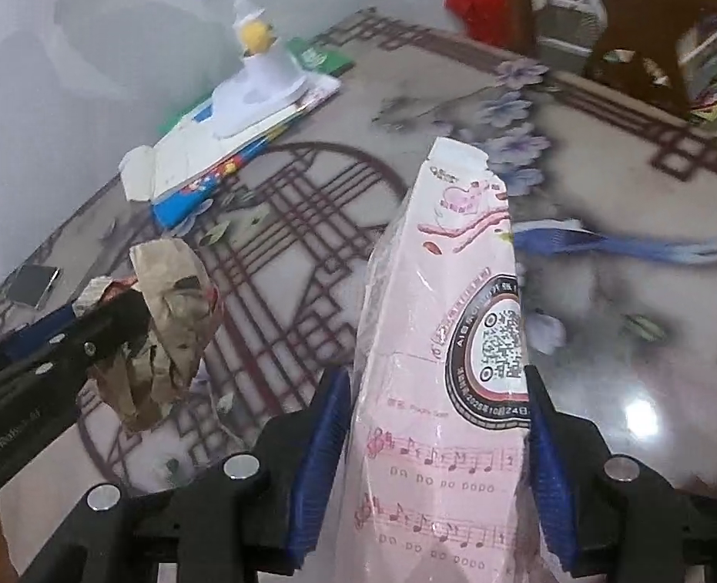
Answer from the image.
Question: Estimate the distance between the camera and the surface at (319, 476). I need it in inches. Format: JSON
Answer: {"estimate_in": 3.6}

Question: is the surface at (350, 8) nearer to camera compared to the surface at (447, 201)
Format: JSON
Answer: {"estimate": false}

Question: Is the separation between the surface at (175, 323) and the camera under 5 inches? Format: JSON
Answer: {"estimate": false}

